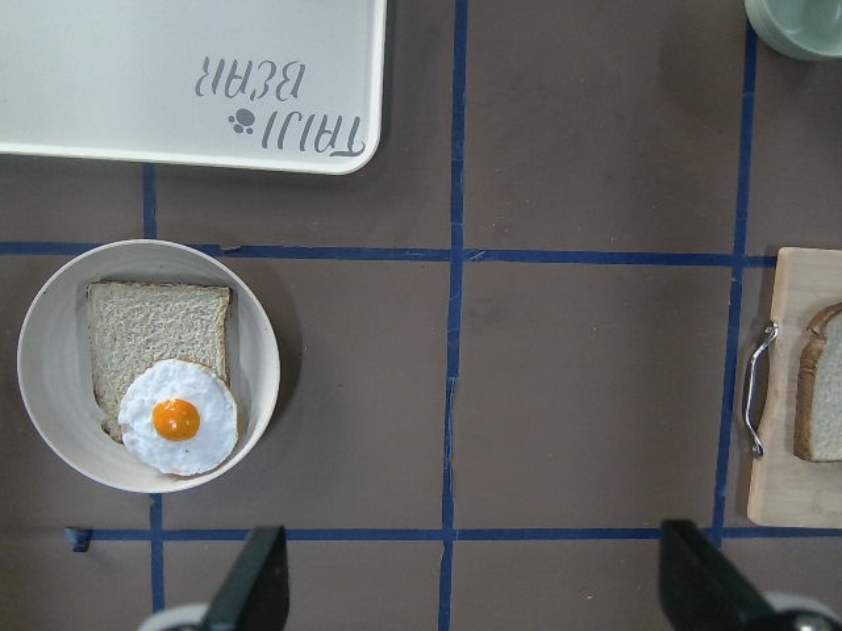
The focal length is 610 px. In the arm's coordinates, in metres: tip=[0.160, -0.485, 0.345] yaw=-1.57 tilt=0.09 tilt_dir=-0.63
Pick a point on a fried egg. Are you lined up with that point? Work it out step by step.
Fried egg: pixel (176, 417)
Going straight down, the gripper lands at: (418, 367)
Error right in the image ≈ -0.188 m
Error up in the image ≈ -0.029 m
Image right, in the arm's axes = (cos(yaw), sin(yaw)) = (cos(-1.57), sin(-1.57)) = (0.001, -1.000)
Image up, in the arm's axes = (-sin(yaw), cos(yaw)) = (1.000, 0.001)
Move = error right × image right + error up × image up = -0.188 × (0.001, -1.000) + (-0.029) × (1.000, 0.001) = (-0.029, 0.188) m
Target = tip + move = (0.160, -0.485) + (-0.029, 0.188) = (0.131, -0.297) m
Distance to move = √((-0.029)² + 0.188²) = 0.190 m
Lined up (within 0.02 m)? 0.190 ≥ 0.02, so no
